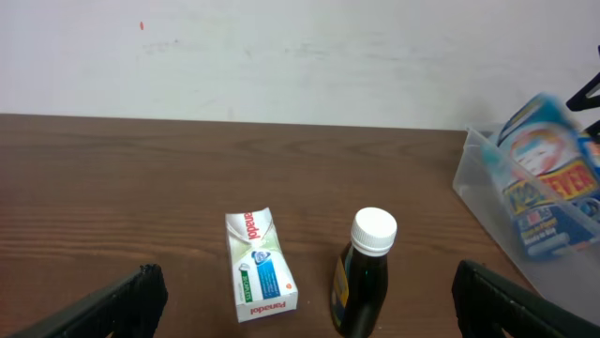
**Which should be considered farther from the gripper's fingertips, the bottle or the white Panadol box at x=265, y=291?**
the white Panadol box

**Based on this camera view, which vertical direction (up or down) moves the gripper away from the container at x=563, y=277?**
up

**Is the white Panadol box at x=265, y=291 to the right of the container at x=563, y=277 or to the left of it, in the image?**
left

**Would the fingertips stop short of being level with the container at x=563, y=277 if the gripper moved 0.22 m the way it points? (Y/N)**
N

